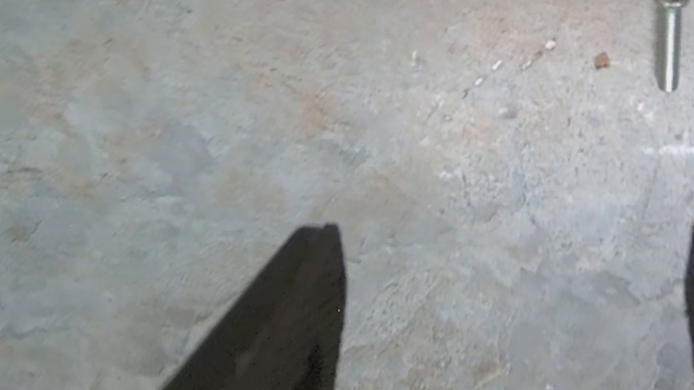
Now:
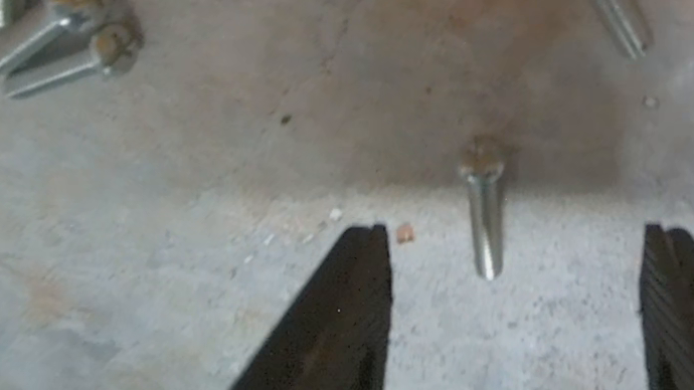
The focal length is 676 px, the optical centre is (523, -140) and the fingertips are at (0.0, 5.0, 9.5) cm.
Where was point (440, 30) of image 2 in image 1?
out of view
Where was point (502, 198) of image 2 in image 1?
[678, 33]
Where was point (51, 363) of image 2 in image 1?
[312, 168]
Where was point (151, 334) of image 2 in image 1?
[395, 143]
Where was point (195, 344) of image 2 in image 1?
[429, 152]
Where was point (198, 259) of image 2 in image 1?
[440, 81]
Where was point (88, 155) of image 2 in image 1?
out of view
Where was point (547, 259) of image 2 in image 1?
out of view
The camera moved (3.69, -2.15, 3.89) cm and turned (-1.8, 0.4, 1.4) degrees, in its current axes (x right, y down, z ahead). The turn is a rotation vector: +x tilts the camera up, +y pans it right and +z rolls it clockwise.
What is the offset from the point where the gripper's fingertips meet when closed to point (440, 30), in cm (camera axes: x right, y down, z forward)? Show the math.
Match in image 1: out of view, so can't triangulate
Depth ≈ 10.3 cm
Right of the camera ≈ -1.3 cm
Down from the camera ≈ 2.4 cm
Offset = (right, down, depth) − fingertips = (-1.3, 2.4, 10.3) − (0.0, 5.0, 9.5) = (-1.3, -2.6, 0.8) cm
Between the fingers? no
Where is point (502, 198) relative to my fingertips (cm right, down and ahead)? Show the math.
Match in image 1: (678, 33)
Lens distortion: small
Without the rotation = (678, 33) rotated by (1.8, -0.4, -1.4) degrees = (676, 7)
Parallax in y = 7 − 198 = -191 px
Pixels from centre = 7 − (-140) = 147 px
Depth = (focal length × move down − pixels from centre × move ahead) ÷ parallax = (676 × (-2.15) − 147 × 3.89) ÷ (-191) = (-1453.4 − 571.83) ÷ (-191) = -2025.23 ÷ (-191) = 10.6 cm
Right of the camera ≈ -0.3 cm
Down from the camera ≈ 5.0 cm
Offset = (right, down, depth) − fingertips = (-0.3, 5.0, 10.6) − (0.0, 5.0, 9.5) = (-0.3, 0.0, 1.1) cm
Between the fingers? maybe
